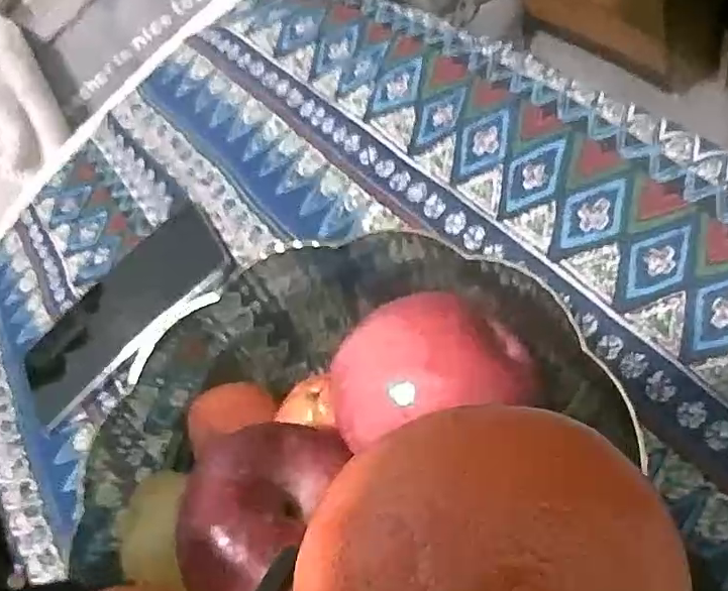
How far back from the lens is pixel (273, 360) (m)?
Maybe 0.309 m.
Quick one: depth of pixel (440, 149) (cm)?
It's roughly 31.7 cm from the lens.
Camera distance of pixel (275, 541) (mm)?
173 mm or so.
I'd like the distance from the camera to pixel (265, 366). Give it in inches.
12.1 in, roughly.
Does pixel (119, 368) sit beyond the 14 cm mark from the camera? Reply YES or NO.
YES
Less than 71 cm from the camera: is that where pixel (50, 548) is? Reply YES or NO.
YES
